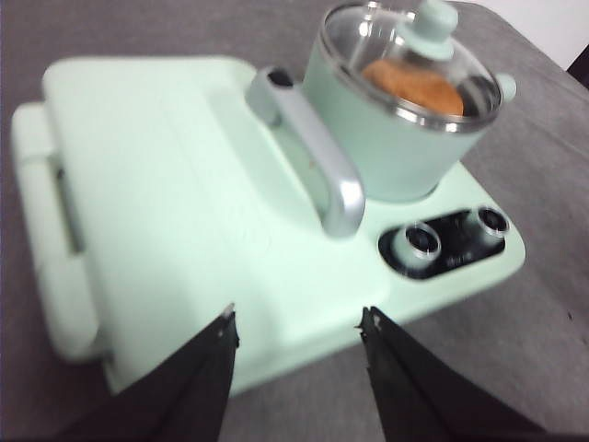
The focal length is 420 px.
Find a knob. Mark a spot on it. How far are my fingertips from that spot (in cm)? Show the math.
Where the fingertips would meet: pixel (304, 321), depth ≈ 12.3 cm
Knob: pixel (416, 246), depth ≈ 30.7 cm
Forward = object depth - fingertip depth = 30.7 - 12.3 = 18.4 cm
Right of the fingertips ≈ 8.3 cm
Down from the fingertips ≈ -1.1 cm
Total distance = √(forward² + right² + down²) = √(18.4² + 8.3² + (-1.1)²) = 20.2 cm
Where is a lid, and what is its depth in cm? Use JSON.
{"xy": [369, 39], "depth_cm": 37.8}
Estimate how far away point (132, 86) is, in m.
0.30
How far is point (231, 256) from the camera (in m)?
0.24
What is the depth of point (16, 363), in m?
0.25
